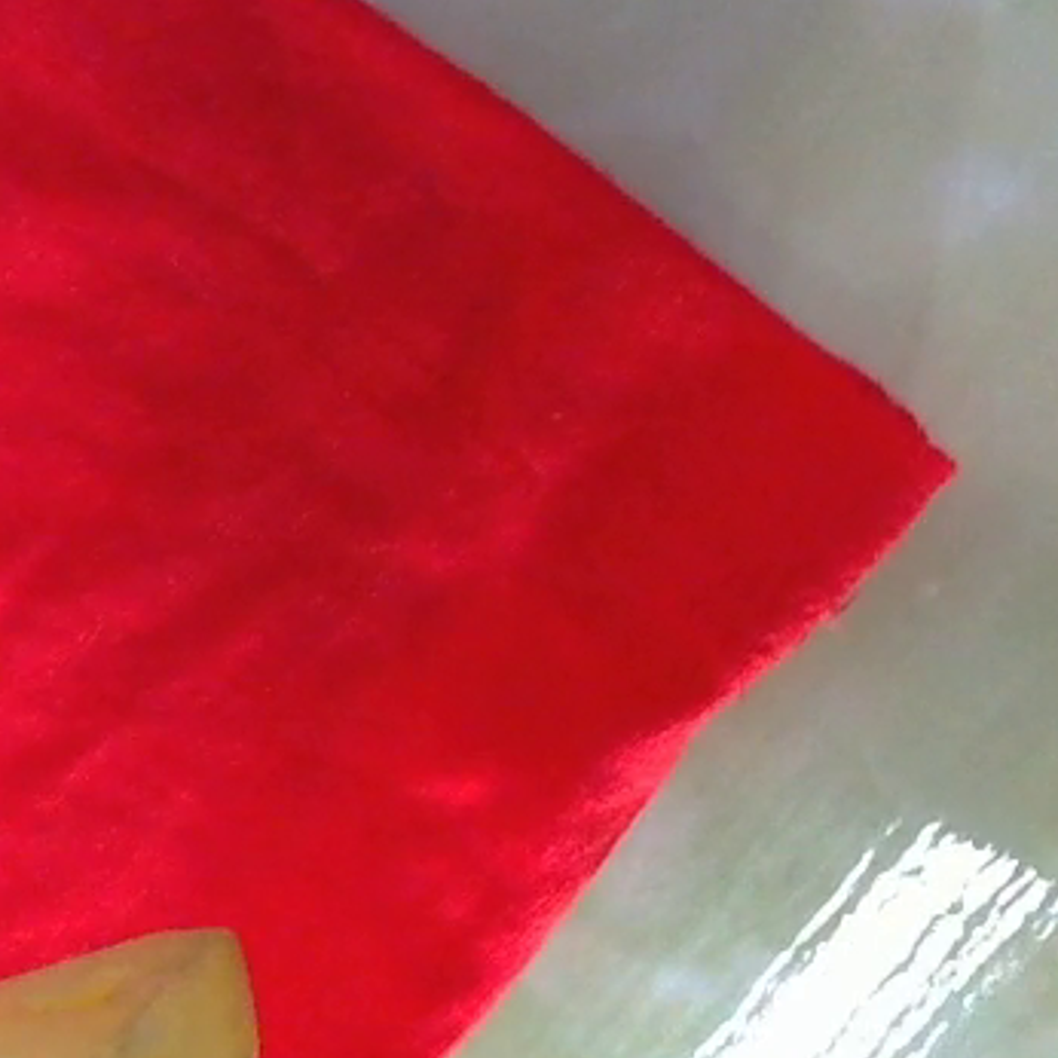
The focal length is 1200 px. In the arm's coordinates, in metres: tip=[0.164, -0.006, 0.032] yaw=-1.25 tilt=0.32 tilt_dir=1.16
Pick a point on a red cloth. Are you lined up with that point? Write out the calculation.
Red cloth: pixel (227, 496)
Spot straight below the gripper: (718, 841)
Error right in the image ~ -0.047 m
Error up in the image ~ 0.033 m
Image right, in the arm's axes = (cos(yaw), sin(yaw)) = (cos(-1.25), sin(-1.25)) = (0.315, -0.949)
Image up, in the arm's axes = (-sin(yaw), cos(yaw)) = (0.949, 0.315)
Move = error right * image right + error up * image up = -0.047 * (0.315, -0.949) + 0.033 * (0.949, 0.315) = (0.017, 0.055) m
Target = tip + move = (0.164, -0.006) + (0.017, 0.055) = (0.181, 0.049) m
Length of the move = sqrt(0.017**2 + 0.055**2) = 0.058 m
Lined up (within 0.02 m)? 0.058 >= 0.02, so no
